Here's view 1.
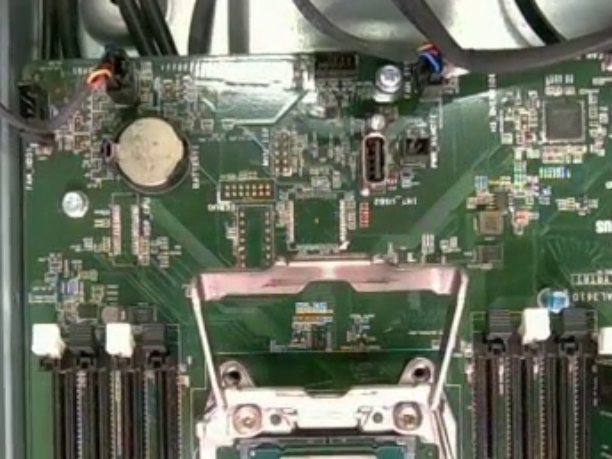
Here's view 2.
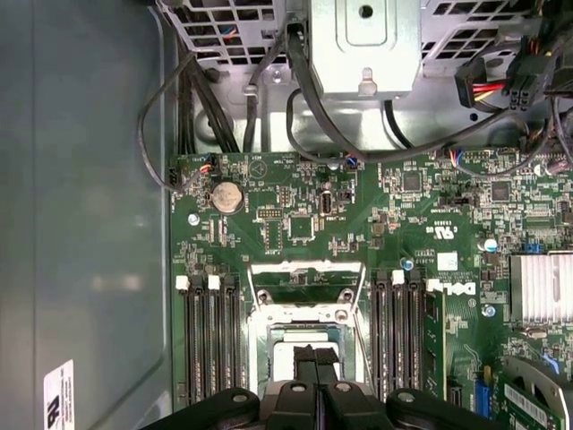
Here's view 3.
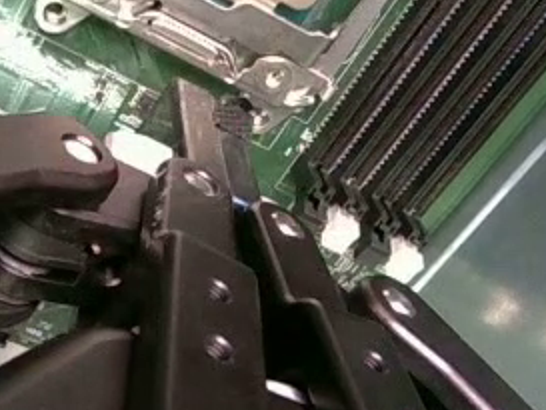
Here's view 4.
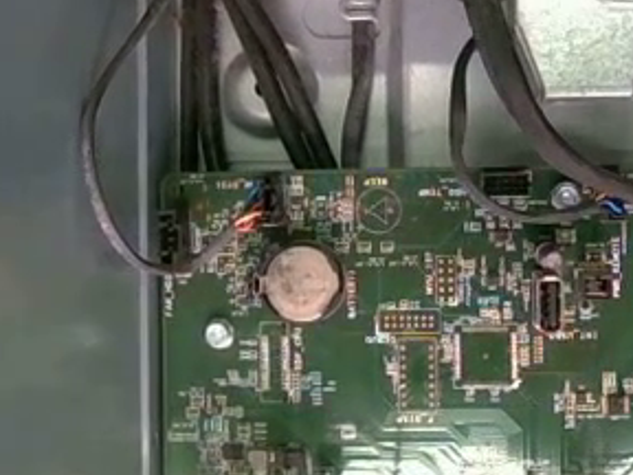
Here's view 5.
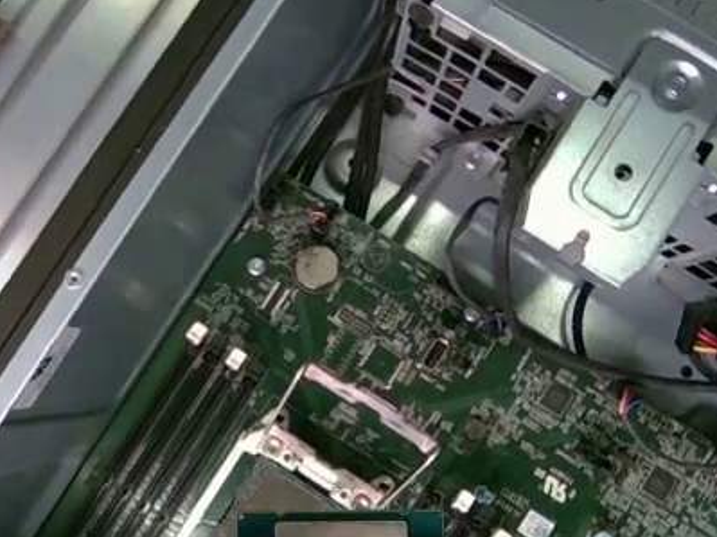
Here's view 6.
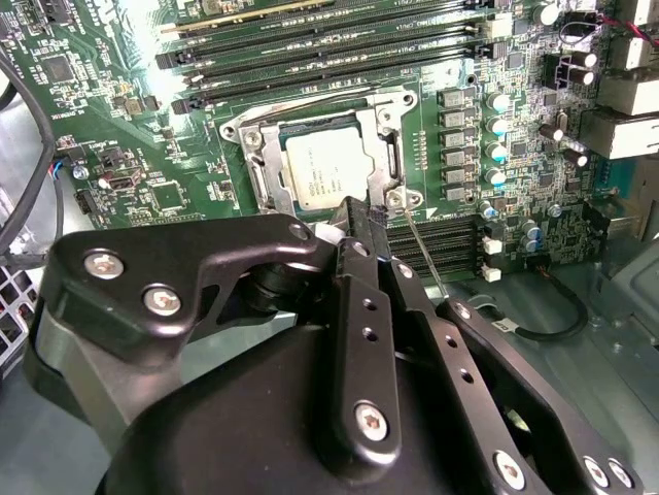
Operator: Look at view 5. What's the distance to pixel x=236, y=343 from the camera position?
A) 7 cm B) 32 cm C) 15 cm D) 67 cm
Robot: B) 32 cm
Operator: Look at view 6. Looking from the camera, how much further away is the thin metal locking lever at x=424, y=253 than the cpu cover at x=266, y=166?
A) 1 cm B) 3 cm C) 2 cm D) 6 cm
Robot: B) 3 cm
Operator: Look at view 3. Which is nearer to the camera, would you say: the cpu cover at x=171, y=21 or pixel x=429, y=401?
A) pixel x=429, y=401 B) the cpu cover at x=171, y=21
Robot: A) pixel x=429, y=401
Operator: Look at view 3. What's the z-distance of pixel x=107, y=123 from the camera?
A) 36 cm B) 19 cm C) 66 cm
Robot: B) 19 cm
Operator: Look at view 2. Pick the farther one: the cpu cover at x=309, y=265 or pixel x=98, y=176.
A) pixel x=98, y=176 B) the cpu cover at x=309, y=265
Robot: B) the cpu cover at x=309, y=265
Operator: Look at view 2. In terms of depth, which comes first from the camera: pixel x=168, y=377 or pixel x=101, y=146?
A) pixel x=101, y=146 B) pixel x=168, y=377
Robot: A) pixel x=101, y=146
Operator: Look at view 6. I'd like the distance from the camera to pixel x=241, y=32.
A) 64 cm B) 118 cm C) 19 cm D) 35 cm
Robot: C) 19 cm
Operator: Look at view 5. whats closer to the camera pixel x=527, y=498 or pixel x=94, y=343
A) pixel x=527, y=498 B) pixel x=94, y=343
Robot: B) pixel x=94, y=343
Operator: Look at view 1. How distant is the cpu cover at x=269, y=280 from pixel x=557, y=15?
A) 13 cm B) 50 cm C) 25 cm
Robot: A) 13 cm
